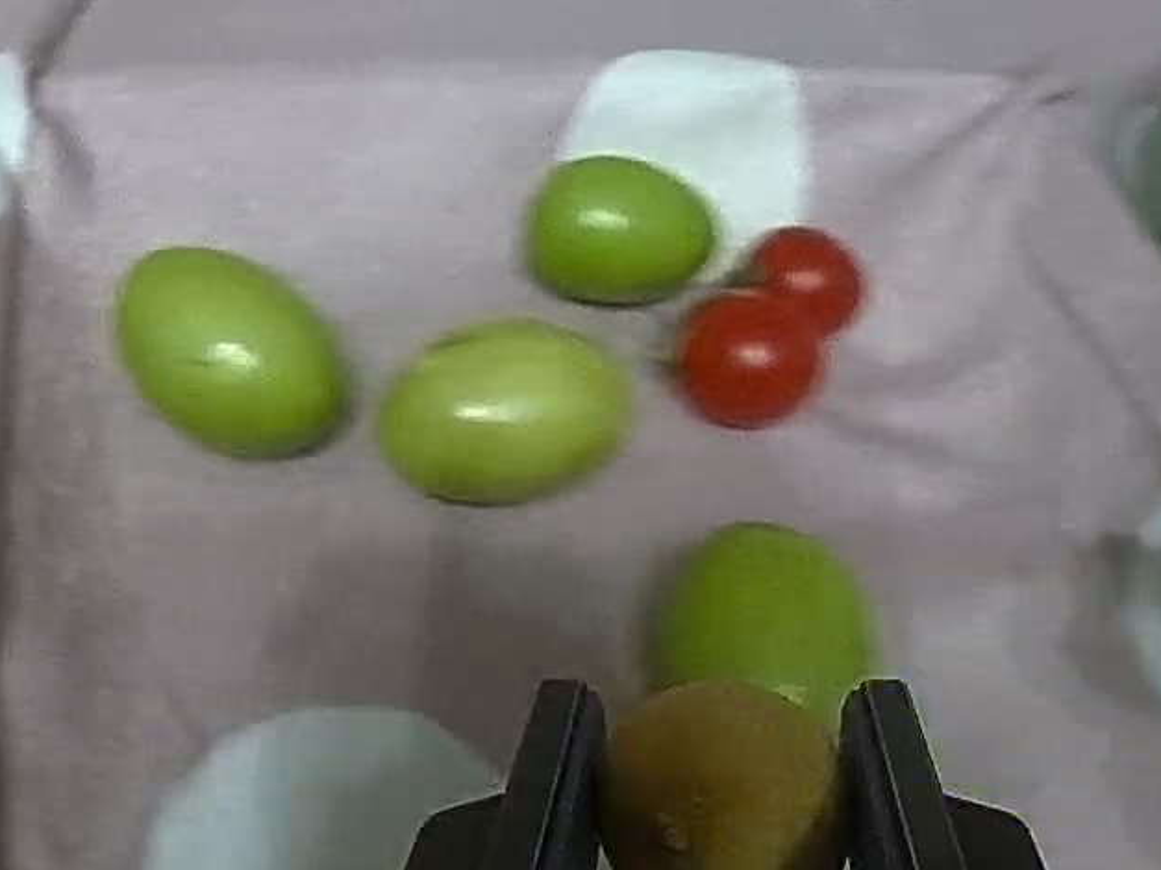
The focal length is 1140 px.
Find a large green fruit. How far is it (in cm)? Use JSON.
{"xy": [760, 604], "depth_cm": 18.7}
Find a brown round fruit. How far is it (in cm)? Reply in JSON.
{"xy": [719, 778], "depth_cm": 10.4}
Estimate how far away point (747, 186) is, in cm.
29.3
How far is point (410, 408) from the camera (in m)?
0.202
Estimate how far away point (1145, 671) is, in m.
0.233
